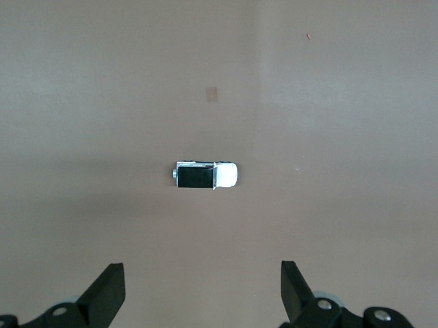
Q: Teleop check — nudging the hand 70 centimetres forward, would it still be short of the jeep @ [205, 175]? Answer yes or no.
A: No
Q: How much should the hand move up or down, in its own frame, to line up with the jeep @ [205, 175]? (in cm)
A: Up 1.4 centimetres
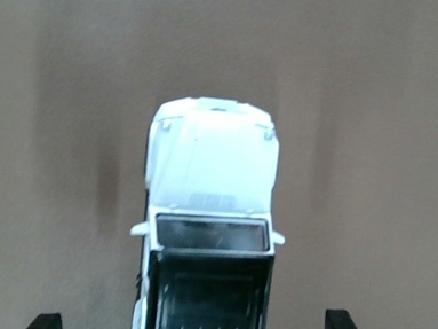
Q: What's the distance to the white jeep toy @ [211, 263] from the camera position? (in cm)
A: ~14.8 centimetres
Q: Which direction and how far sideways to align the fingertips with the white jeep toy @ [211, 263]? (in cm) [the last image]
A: Right 0.6 centimetres
